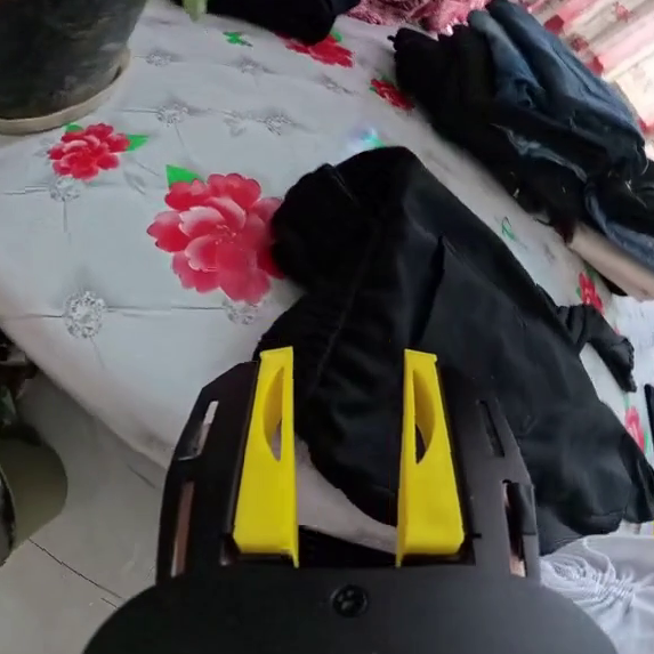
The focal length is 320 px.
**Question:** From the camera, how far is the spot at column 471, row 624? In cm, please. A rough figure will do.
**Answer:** ~4 centimeters.

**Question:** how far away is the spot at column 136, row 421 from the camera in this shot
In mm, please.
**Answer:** ~229 millimeters.

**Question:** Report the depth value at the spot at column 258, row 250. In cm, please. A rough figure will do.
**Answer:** ~30 centimeters.

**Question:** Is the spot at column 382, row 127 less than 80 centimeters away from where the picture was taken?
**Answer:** Yes.

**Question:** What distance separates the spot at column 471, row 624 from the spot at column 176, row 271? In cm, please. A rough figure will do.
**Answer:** ~29 centimeters.

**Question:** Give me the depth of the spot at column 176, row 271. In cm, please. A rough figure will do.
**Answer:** ~26 centimeters.

